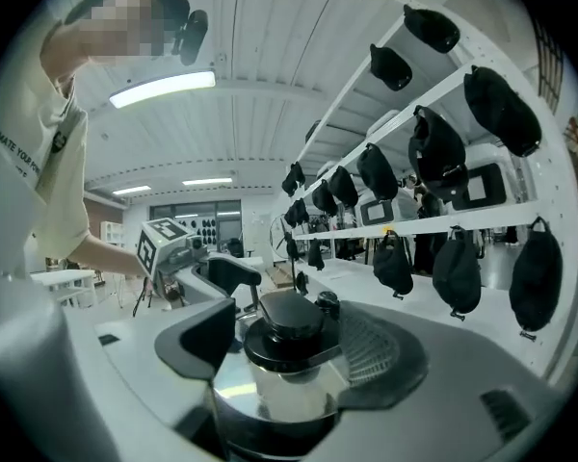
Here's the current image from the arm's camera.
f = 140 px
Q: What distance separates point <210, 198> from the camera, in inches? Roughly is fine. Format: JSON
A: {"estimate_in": 169}
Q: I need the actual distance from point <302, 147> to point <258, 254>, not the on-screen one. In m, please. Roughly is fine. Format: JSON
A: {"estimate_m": 3.21}
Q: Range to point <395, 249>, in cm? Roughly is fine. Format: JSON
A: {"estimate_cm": 49}
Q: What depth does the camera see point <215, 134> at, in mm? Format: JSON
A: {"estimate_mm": 2098}
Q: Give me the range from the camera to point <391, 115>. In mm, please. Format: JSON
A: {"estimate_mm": 580}
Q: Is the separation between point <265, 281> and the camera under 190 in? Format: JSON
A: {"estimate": true}
